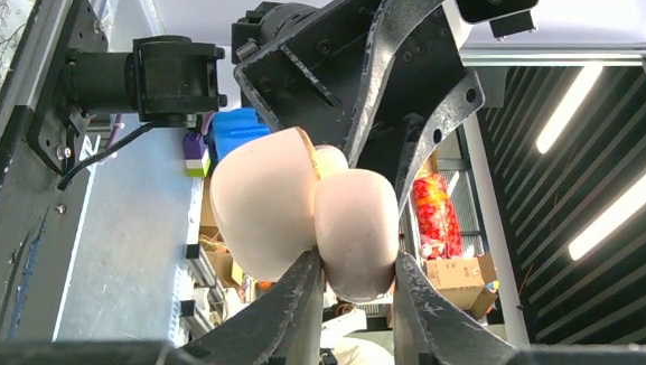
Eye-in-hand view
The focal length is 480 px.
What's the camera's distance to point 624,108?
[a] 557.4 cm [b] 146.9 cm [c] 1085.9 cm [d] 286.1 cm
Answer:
d
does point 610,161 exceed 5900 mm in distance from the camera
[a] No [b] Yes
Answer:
a
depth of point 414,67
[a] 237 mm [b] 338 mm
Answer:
a
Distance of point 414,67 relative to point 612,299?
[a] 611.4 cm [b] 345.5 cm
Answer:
b
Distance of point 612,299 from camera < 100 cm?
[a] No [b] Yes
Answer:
a
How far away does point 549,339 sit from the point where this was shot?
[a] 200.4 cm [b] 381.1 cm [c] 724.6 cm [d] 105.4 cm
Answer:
b
